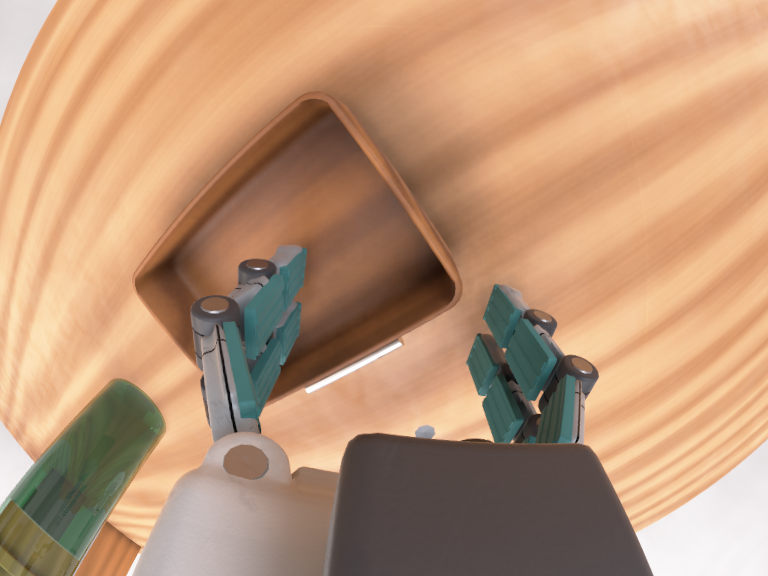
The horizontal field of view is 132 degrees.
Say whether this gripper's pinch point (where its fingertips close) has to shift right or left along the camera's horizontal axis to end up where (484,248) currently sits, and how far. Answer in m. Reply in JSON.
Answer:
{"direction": "right", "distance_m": 0.046}

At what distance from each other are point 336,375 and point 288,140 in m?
0.116

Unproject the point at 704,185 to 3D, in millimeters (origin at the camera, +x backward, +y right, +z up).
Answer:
(-131, 197, 63)

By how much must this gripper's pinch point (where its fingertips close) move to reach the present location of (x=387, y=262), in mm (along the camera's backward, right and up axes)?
(-16, -3, 29)

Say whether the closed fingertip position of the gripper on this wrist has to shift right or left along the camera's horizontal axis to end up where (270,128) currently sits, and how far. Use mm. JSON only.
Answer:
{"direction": "left", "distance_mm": 46}

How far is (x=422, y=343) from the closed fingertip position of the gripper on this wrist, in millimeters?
45

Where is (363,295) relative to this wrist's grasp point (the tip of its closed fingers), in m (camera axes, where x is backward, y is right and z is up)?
(-0.024, -0.015, 0.012)

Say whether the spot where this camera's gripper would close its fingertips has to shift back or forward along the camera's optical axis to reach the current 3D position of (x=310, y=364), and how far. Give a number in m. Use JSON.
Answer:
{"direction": "forward", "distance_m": 0.019}

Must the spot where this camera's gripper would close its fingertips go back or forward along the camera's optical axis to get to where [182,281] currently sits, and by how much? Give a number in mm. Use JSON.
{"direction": "forward", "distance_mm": 27}

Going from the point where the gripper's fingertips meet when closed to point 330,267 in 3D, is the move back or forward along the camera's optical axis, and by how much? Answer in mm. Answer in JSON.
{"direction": "forward", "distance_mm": 19}

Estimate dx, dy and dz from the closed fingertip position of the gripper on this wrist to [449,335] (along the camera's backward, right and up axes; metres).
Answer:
(-0.035, 0.032, -0.011)

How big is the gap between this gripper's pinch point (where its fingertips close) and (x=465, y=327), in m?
0.053

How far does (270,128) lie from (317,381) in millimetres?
123

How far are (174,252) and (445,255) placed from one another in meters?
0.149

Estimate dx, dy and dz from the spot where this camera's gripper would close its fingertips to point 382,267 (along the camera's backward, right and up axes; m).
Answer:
(-0.017, -0.005, 0.026)

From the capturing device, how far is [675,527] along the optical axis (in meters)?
1.033

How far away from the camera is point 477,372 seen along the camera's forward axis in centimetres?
15.5

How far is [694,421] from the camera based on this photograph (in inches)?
8.10

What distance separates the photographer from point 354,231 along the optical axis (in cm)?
16.0

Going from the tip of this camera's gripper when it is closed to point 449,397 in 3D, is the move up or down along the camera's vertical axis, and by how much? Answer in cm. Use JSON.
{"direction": "down", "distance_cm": 5.4}
